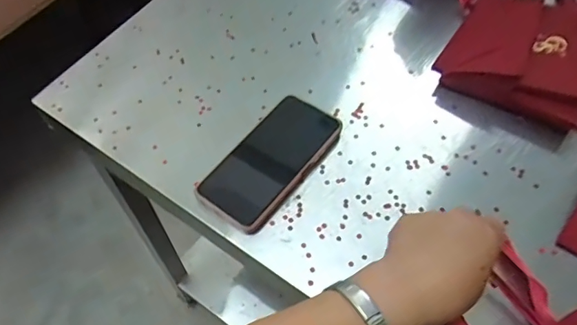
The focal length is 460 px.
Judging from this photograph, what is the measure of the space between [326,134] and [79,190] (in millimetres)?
1140

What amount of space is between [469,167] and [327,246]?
17.3 centimetres

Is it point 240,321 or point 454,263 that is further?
point 240,321

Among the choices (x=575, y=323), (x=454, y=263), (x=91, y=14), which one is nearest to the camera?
(x=454, y=263)

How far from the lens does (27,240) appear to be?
53.05 inches

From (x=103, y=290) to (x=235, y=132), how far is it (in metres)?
0.854

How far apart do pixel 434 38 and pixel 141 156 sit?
1.238 ft

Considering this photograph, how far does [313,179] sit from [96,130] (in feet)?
0.840

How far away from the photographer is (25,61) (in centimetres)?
127.5

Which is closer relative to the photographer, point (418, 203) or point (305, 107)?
point (418, 203)

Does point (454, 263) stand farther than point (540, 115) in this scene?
No

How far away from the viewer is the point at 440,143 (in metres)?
0.504

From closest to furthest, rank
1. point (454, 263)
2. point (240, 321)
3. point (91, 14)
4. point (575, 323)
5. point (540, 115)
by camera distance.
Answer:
1. point (454, 263)
2. point (575, 323)
3. point (540, 115)
4. point (240, 321)
5. point (91, 14)

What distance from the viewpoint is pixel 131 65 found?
1.884 ft

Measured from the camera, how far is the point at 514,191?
477 millimetres

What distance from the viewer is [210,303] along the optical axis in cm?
103.0

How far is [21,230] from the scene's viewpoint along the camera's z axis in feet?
4.384

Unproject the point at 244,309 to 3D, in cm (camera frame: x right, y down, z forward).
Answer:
(-10.0, 33.3, 100.3)

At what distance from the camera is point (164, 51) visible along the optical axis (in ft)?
1.916

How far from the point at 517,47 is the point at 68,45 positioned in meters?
1.232

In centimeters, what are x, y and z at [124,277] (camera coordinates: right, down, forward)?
(-43.5, 30.3, 115.5)

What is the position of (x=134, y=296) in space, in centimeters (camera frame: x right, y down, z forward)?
(-40.9, 35.4, 115.2)

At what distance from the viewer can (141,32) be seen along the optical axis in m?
0.602
